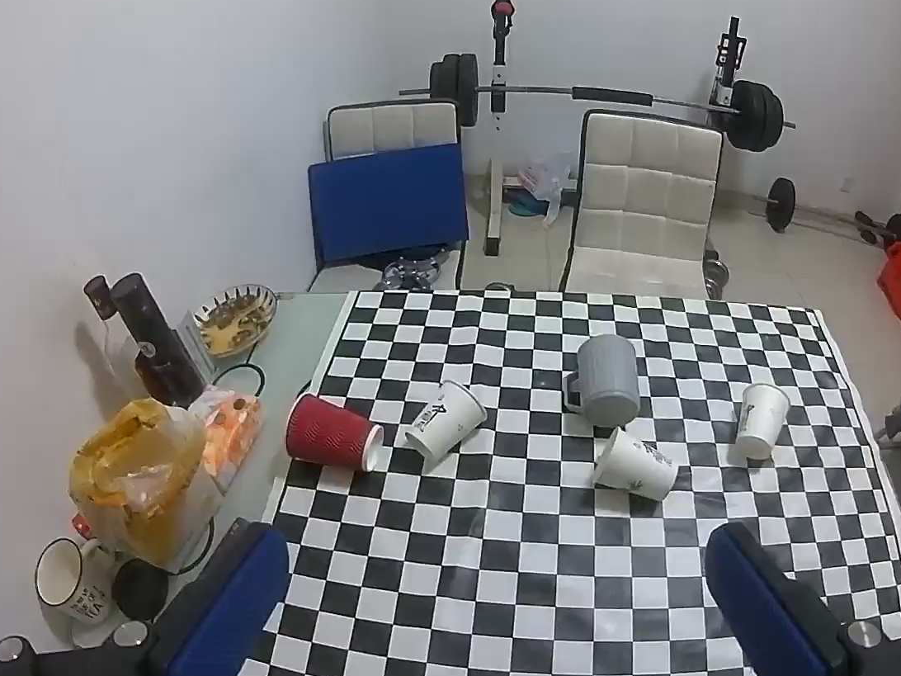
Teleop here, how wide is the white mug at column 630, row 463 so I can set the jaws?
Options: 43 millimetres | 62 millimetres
62 millimetres
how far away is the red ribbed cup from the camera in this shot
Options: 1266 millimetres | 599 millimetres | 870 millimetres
599 millimetres
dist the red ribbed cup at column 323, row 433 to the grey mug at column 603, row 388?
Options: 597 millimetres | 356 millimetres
356 millimetres
